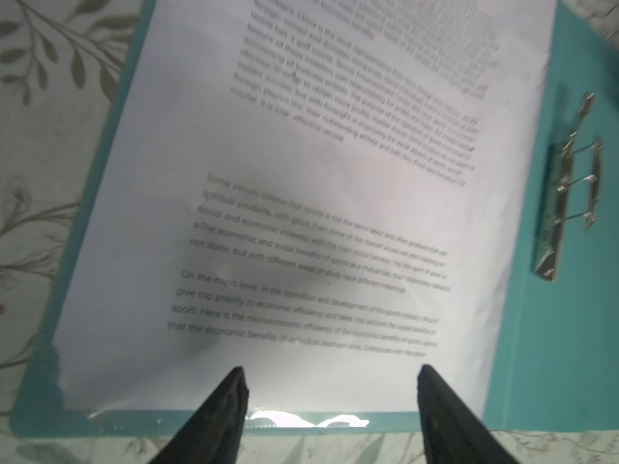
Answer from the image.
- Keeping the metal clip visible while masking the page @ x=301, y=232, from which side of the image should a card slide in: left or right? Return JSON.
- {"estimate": "left"}
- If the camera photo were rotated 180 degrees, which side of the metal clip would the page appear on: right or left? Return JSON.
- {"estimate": "right"}
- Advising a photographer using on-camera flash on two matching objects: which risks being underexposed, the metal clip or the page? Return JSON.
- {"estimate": "the metal clip"}
